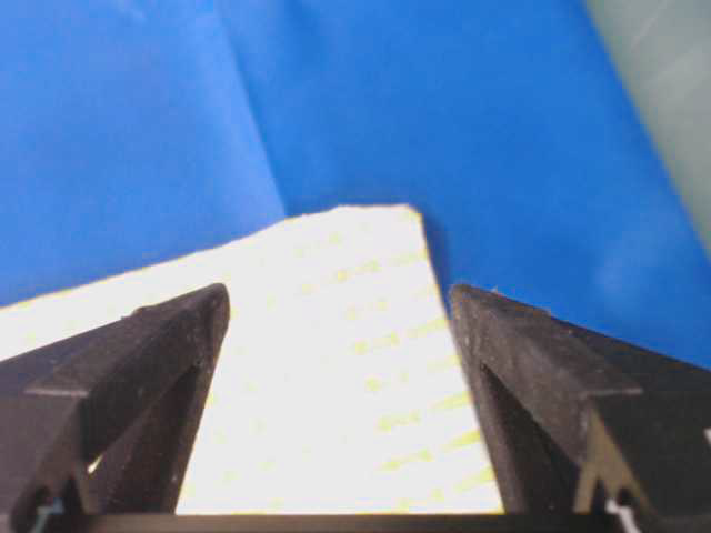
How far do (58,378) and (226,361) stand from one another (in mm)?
167

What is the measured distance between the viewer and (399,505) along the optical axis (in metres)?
0.245

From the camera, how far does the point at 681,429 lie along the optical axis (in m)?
0.080

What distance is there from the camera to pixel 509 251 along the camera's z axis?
0.923 feet

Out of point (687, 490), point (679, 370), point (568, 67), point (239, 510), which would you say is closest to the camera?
point (687, 490)

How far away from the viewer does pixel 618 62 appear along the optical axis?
0.301m

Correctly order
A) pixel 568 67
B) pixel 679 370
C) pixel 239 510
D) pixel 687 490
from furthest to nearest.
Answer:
1. pixel 568 67
2. pixel 239 510
3. pixel 679 370
4. pixel 687 490

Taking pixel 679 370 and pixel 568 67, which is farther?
pixel 568 67

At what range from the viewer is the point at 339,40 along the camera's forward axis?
1.001 ft

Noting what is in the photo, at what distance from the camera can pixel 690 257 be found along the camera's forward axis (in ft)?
0.937

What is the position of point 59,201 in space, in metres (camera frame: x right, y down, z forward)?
(-0.112, -0.029, 0.278)

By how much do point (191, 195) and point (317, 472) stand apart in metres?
0.116

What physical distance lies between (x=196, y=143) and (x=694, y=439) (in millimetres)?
243

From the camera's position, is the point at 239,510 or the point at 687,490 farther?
the point at 239,510

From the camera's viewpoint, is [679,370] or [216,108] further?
[216,108]

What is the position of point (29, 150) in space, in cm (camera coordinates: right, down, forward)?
(-12.6, -5.0, 28.3)

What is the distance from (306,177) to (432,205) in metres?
0.051

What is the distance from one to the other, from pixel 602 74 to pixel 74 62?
0.724 ft

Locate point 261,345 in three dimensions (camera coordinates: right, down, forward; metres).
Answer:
(-0.032, 0.025, 0.259)

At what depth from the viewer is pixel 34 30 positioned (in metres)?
0.299

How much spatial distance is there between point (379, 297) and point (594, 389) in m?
0.176

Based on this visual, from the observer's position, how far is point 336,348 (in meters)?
0.258

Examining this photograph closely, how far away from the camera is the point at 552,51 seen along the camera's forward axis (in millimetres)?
309
